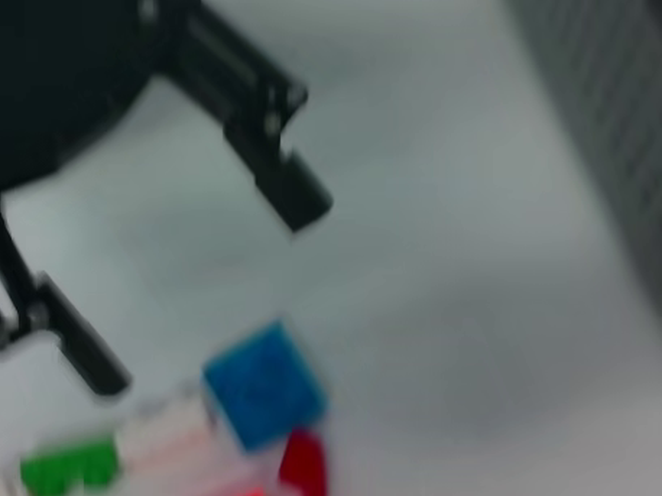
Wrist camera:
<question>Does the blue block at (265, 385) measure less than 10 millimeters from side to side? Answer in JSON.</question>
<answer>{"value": false}</answer>
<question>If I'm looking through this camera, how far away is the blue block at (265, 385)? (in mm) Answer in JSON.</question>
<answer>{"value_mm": 290}</answer>
